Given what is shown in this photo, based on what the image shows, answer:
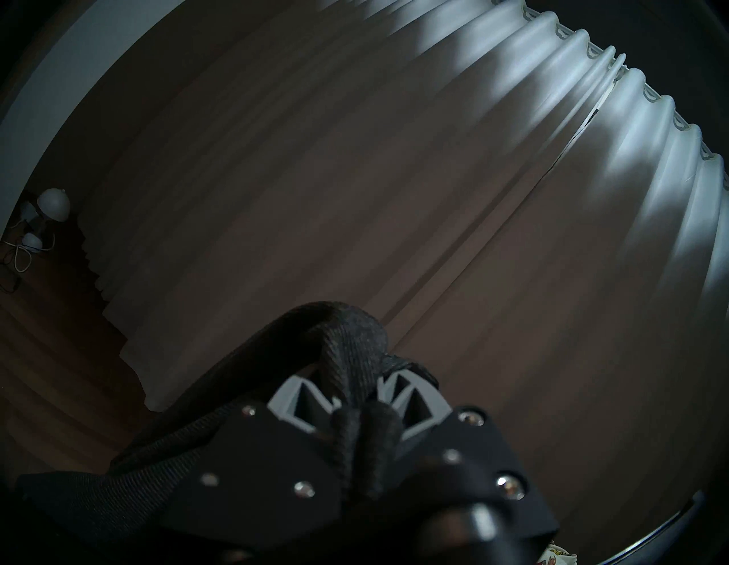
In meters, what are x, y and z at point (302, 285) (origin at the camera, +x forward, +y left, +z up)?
(1.017, 0.211, -0.016)

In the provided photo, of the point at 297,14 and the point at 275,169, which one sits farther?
the point at 297,14

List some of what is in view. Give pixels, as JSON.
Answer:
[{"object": "dark charcoal garment", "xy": [349, 339]}]

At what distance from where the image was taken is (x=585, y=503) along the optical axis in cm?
71.6

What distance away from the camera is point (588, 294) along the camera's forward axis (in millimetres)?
878

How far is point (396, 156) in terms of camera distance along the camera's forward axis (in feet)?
3.512

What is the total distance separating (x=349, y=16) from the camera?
50.85 inches

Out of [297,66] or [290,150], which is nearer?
[290,150]

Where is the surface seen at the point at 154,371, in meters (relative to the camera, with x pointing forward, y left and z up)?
(1.020, 0.836, -0.366)

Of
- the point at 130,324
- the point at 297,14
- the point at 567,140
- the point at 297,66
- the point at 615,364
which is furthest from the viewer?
the point at 297,14

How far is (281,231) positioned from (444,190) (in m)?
0.641

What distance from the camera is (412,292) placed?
3.085ft

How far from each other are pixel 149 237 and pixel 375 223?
102.1 cm

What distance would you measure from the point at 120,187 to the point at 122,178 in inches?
2.15

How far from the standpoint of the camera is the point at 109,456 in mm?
655

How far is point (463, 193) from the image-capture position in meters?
1.002

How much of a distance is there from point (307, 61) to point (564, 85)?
4.067 ft

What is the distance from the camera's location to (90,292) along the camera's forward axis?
3.635 ft
